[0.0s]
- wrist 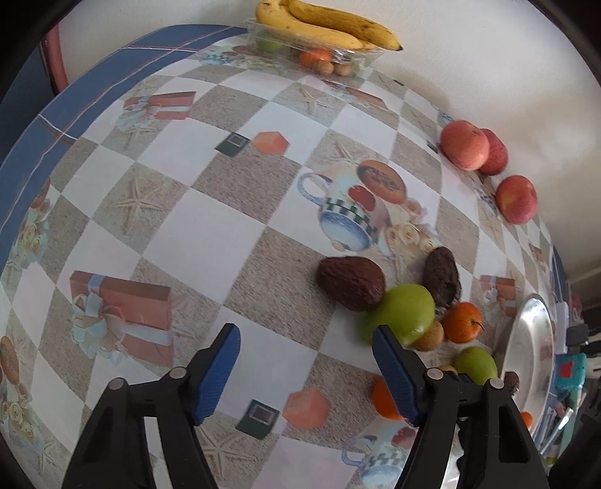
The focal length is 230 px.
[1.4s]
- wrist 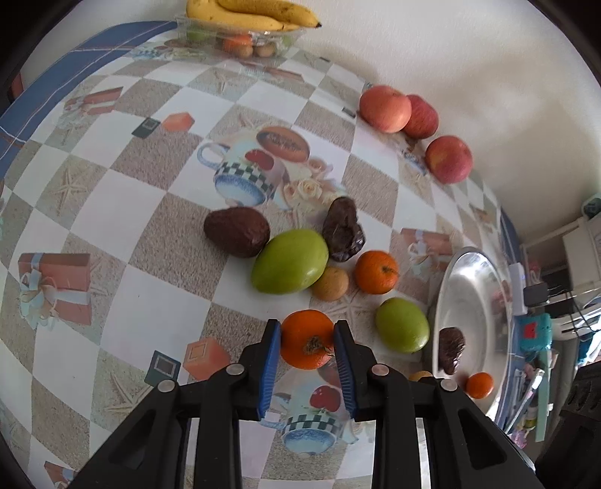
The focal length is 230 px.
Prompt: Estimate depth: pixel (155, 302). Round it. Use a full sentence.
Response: The range from the camera to pixel (155, 302) is 13cm.

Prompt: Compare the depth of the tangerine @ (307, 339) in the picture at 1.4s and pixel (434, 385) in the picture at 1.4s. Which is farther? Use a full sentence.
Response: From the camera's viewpoint, the farther of the tangerine @ (307, 339) in the picture at 1.4s and pixel (434, 385) in the picture at 1.4s is the tangerine @ (307, 339) in the picture at 1.4s.

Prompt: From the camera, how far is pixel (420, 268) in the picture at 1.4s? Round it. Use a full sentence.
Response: The depth of pixel (420, 268) in the picture at 1.4s is 23cm.

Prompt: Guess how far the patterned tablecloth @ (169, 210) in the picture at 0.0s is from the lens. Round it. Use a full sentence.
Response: Seen from the camera, the patterned tablecloth @ (169, 210) in the picture at 0.0s lies at a depth of 14cm.

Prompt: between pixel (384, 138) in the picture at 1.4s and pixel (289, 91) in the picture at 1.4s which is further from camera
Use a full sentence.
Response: From the camera's viewpoint, the farther of pixel (384, 138) in the picture at 1.4s and pixel (289, 91) in the picture at 1.4s is pixel (384, 138) in the picture at 1.4s.

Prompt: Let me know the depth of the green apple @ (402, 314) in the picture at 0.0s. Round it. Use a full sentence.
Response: As far as I can tell, the green apple @ (402, 314) in the picture at 0.0s is 13cm from the camera.

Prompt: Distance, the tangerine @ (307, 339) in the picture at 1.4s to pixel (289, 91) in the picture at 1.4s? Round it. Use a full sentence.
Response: The direct distance between the tangerine @ (307, 339) in the picture at 1.4s and pixel (289, 91) in the picture at 1.4s works out to 28cm.

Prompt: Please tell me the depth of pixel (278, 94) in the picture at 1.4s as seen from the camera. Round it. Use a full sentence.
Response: Pixel (278, 94) in the picture at 1.4s is at a depth of 22cm.

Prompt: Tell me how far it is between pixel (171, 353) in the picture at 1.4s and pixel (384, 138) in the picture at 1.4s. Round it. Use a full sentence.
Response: Taking depth into account, pixel (171, 353) in the picture at 1.4s and pixel (384, 138) in the picture at 1.4s are 34cm apart.

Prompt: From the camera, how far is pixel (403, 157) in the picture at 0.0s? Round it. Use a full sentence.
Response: Looking through the camera, pixel (403, 157) in the picture at 0.0s is about 21cm away.

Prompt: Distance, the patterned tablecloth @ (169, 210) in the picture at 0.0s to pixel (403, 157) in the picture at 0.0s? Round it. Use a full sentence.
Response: From the patterned tablecloth @ (169, 210) in the picture at 0.0s to pixel (403, 157) in the picture at 0.0s it is 23cm.

